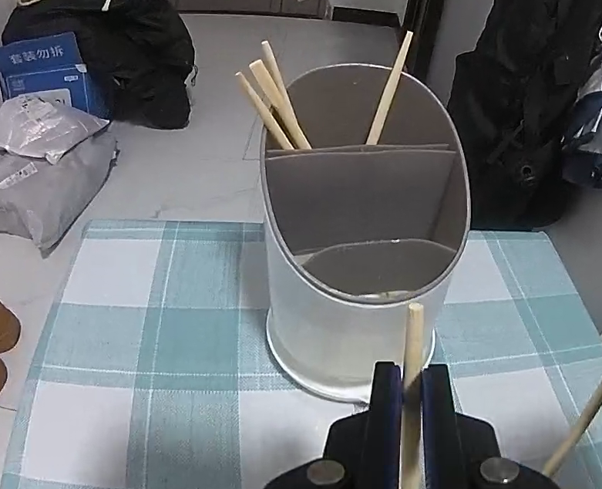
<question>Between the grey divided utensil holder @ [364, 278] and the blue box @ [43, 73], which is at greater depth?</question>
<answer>The blue box.</answer>
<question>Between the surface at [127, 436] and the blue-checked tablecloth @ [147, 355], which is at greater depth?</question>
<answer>The blue-checked tablecloth @ [147, 355].</answer>
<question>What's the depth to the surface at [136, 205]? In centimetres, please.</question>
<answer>110.5 cm.</answer>
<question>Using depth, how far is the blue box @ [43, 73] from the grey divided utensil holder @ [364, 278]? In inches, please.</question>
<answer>48.2 in.</answer>
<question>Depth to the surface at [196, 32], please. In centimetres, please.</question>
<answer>207.8 cm.</answer>
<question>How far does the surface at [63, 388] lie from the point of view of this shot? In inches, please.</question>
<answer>11.3 in.</answer>
